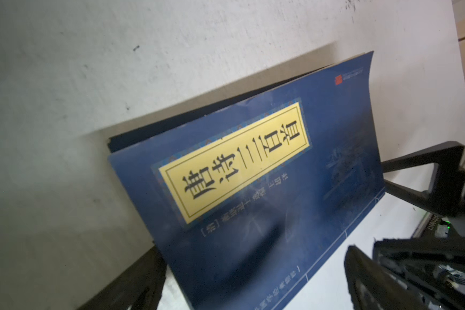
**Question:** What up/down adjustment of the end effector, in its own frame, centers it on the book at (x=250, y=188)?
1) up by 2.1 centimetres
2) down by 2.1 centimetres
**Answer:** 1)

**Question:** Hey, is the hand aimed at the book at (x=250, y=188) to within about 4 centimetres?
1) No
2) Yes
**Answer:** 2)

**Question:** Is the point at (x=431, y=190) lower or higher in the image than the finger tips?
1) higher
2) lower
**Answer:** 1)

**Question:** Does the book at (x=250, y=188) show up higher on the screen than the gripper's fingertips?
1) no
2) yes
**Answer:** 2)

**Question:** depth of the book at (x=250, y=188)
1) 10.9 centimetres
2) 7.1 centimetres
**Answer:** 1)

